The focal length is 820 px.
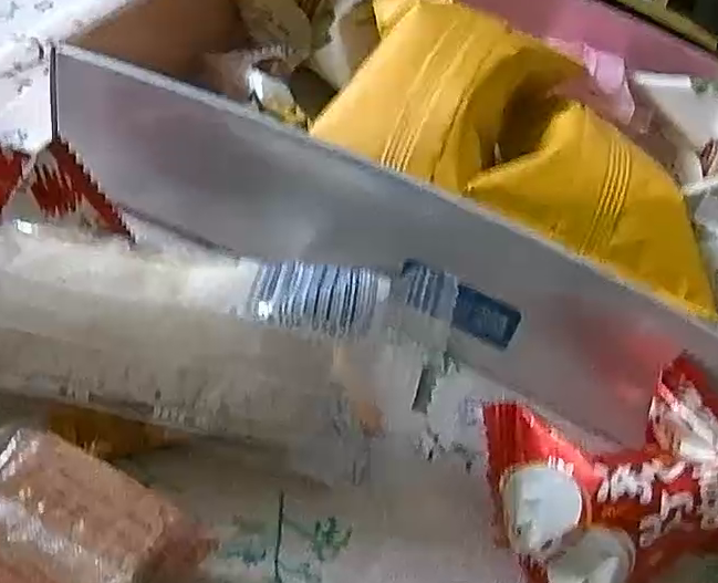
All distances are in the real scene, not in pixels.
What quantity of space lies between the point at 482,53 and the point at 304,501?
0.450 ft

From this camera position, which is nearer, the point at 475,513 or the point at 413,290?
the point at 475,513

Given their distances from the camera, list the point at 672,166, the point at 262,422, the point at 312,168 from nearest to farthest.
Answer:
the point at 262,422
the point at 312,168
the point at 672,166

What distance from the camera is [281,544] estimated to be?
16.6cm

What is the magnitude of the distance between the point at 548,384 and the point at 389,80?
3.66 inches

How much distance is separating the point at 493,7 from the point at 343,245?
195mm

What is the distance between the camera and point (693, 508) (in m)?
0.164

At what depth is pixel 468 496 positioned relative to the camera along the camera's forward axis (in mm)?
187

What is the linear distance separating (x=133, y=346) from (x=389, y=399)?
68mm

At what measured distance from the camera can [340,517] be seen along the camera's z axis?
17.5 cm

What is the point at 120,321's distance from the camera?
166 millimetres

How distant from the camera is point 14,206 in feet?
0.613

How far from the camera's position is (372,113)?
0.222m

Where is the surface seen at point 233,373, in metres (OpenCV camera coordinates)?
(-0.025, 0.017, 0.165)

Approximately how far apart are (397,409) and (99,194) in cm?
9.0

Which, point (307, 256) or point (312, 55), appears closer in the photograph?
point (307, 256)

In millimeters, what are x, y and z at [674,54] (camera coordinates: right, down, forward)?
(140, -105, 333)

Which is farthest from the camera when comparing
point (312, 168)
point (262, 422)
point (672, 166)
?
point (672, 166)

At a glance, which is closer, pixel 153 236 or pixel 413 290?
pixel 413 290

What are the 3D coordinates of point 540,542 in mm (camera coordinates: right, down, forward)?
(41, 53, 171)

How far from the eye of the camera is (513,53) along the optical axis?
23.8cm

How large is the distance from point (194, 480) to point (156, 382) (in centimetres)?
2.6

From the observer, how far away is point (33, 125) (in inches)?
10.25
